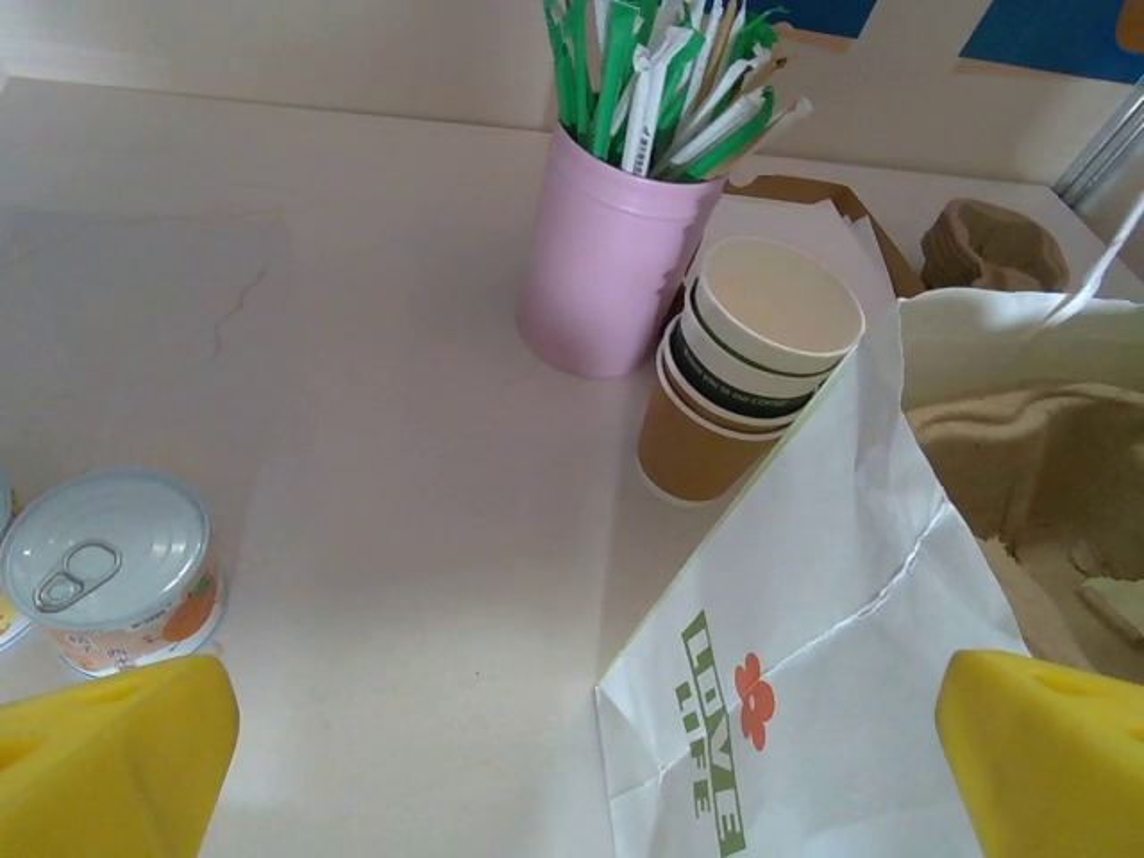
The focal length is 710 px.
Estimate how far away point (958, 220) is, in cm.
59.7
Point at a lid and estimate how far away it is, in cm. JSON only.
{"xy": [109, 546], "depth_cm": 29.0}
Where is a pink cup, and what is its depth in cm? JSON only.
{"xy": [617, 233], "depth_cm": 40.4}
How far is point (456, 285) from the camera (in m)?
0.524
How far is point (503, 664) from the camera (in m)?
0.358
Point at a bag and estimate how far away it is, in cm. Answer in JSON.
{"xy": [764, 705], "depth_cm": 18.4}
